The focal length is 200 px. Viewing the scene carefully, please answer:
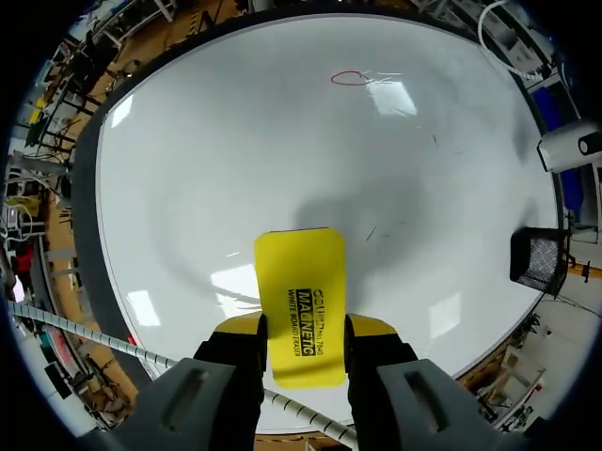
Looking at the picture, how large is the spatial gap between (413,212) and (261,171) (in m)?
0.145

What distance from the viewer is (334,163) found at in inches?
6.52

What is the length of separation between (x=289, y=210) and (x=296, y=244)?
7.7 centimetres

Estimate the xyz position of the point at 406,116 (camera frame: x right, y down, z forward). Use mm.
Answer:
(105, -119, 162)

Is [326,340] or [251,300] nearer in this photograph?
[326,340]

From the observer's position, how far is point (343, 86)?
16.2 cm

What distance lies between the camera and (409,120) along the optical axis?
16.3 centimetres

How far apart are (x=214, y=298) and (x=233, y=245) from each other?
0.058m

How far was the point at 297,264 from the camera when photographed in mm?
95

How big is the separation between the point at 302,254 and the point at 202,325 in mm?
161

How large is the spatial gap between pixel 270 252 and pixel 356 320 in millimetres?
56

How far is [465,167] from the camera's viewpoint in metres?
0.164

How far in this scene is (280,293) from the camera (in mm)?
95

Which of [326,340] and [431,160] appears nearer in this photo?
[326,340]

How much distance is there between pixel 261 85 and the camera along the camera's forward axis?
163mm

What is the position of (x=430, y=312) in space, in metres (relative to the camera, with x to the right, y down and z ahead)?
(0.134, 0.089, 0.170)

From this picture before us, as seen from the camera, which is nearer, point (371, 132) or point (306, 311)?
point (306, 311)

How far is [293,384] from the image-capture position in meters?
0.094

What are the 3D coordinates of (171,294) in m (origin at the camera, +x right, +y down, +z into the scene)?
(-0.147, 0.071, 0.172)

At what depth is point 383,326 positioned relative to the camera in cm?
8.4

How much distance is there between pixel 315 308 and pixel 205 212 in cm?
13.5
